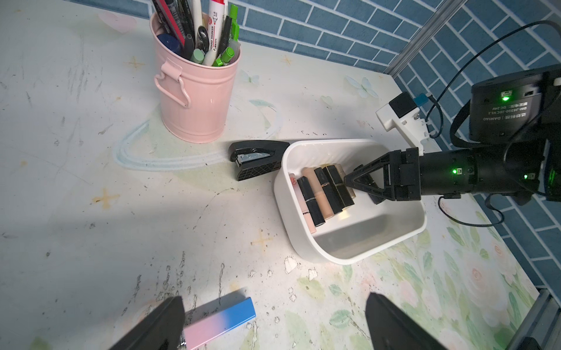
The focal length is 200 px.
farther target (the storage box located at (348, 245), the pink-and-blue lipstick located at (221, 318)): The storage box.
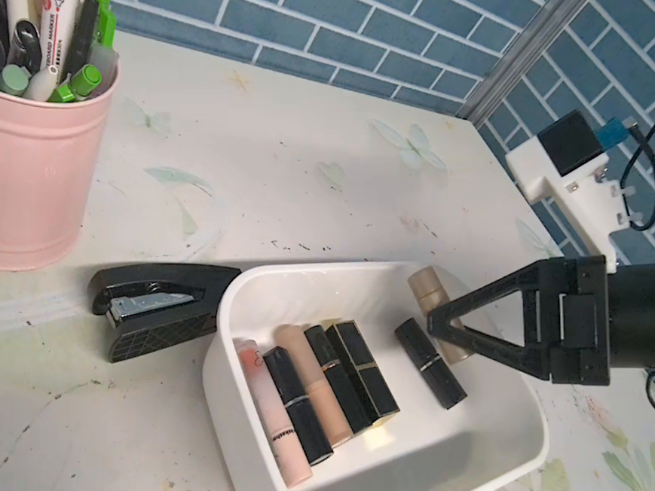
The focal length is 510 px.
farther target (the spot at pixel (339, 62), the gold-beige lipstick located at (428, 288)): The spot at pixel (339, 62).
